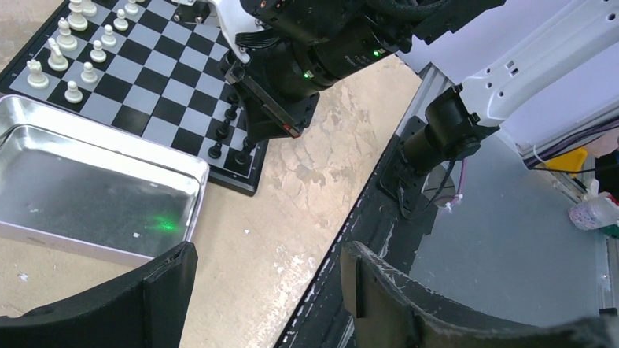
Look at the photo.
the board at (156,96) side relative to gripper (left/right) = left
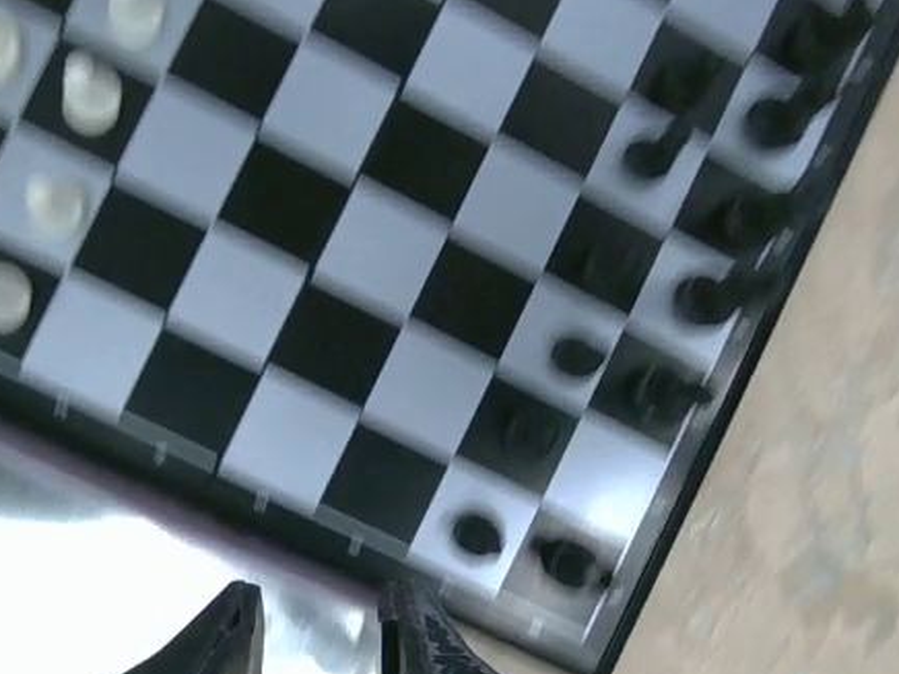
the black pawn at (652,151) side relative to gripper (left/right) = right
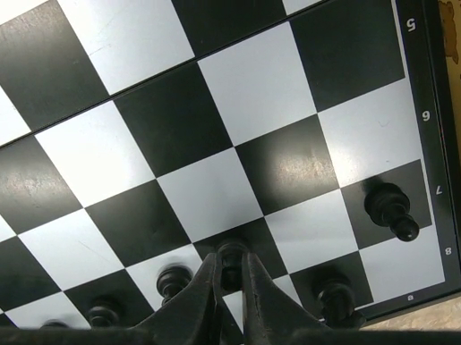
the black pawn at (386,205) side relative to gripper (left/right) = right
